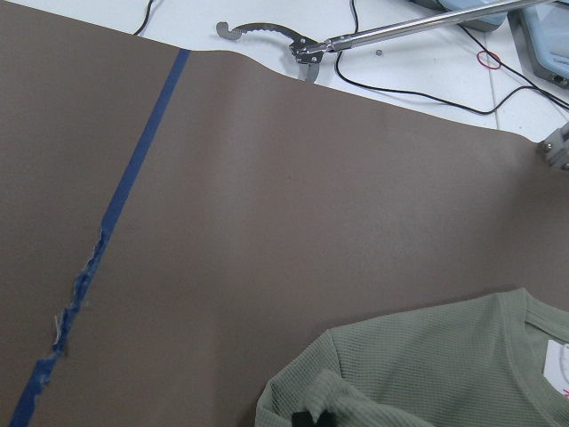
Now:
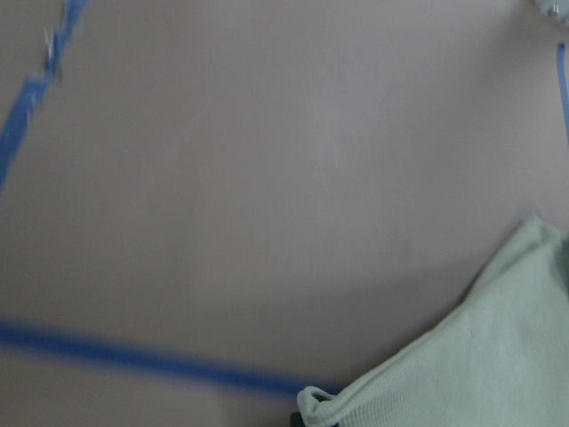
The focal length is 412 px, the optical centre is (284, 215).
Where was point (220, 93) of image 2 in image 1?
[211, 338]
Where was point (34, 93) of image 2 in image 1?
[43, 375]
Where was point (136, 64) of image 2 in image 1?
[133, 324]
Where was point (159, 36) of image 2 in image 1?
[156, 290]
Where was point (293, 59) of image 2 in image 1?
[283, 284]
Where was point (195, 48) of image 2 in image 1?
[188, 295]
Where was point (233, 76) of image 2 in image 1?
[223, 316]
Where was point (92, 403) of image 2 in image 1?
out of view
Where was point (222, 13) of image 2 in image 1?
[215, 252]
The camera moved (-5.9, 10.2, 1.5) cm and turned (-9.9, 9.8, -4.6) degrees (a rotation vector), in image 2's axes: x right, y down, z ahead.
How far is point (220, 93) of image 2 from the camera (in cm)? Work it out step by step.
In image 1: (211, 338)
Lens distortion: small
Without the rotation = (211, 338) rotated by (9.9, -9.8, 4.6) degrees = (132, 258)
Shift in y = 258 - 93 = 165 px
Pixels from centre = 258 - 215 = 43 px
Depth = (focal length · move down - pixels from centre · move ahead) / shift = (412 · 10.2 - 43 · 1.5) / 165 = (4202.4 - 64.5) / 165 = 4137.9 / 165 = 25.1 cm
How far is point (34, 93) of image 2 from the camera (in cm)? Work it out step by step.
In image 1: (43, 375)
Lens distortion: small
Without the rotation = (43, 375) rotated by (9.9, -9.8, 4.6) degrees = (-58, 288)
Shift in y = 288 - 93 = 195 px
Pixels from centre = 288 - 215 = 73 px
Depth = (focal length · move down - pixels from centre · move ahead) / shift = (412 · 10.2 - 73 · 1.5) / 195 = (4202.4 - 109.5) / 195 = 4092.9 / 195 = 21.0 cm
